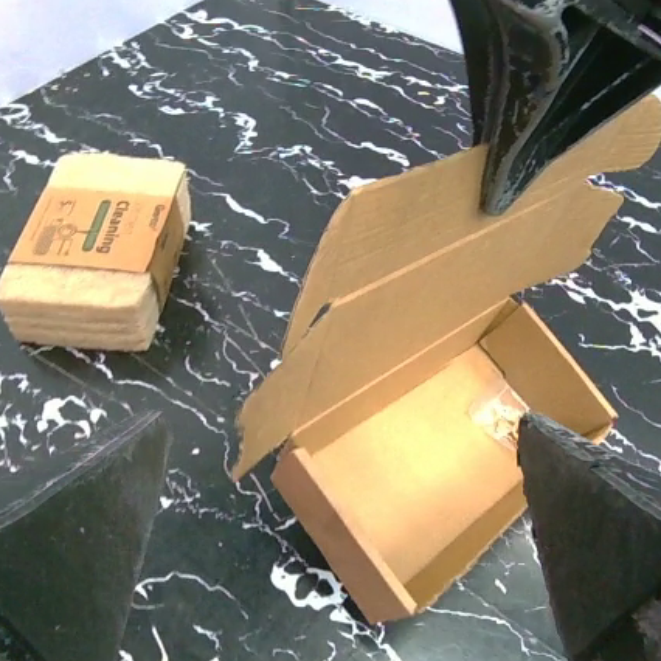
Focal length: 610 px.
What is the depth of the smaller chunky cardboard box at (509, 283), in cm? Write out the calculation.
Physical size ≈ 26.3 cm
Opposite edges: (286, 500), (660, 138)
Size in the image = √((660 - 286)² + (500 - 138)²) = 520 px
Distance = focal length × physical size / size in the image = 610 × 26.3 / 520 = 30.9 cm
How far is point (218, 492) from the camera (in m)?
0.37
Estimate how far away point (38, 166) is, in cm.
54.4
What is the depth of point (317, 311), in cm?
20.8
